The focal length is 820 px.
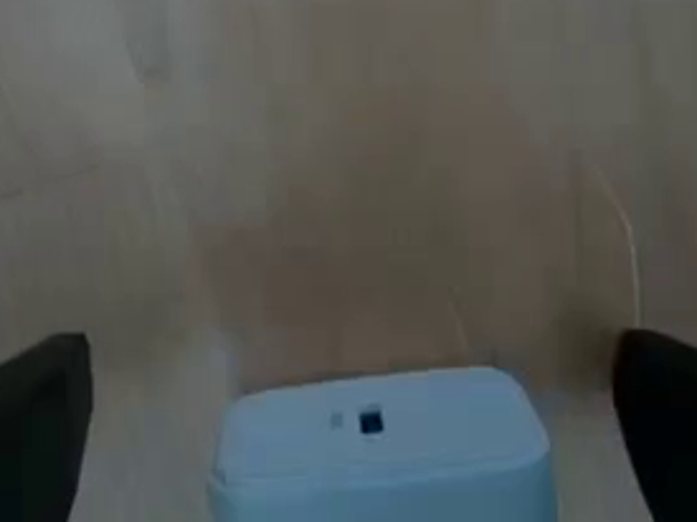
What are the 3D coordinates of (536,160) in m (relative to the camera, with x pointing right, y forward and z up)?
(0.024, 0.110, 0.013)

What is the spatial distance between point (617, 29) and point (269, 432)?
0.218 ft

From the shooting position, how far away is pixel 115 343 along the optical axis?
0.114 metres

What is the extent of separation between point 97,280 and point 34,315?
0.011 meters

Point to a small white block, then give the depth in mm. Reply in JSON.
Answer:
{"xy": [391, 515], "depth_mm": 86}

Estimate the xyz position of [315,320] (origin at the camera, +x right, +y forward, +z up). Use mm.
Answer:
(-5, 115, -8)

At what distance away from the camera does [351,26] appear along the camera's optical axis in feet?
0.343

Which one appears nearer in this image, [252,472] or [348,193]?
[252,472]

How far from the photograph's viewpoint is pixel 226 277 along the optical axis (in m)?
0.113

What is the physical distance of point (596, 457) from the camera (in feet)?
0.394

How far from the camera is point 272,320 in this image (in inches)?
4.51

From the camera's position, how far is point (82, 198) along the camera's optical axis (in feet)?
0.357

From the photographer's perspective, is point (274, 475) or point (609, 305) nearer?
point (274, 475)

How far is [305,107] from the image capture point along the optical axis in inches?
4.22

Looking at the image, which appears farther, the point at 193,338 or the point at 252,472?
the point at 193,338

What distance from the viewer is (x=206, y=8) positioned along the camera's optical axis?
10.3 centimetres
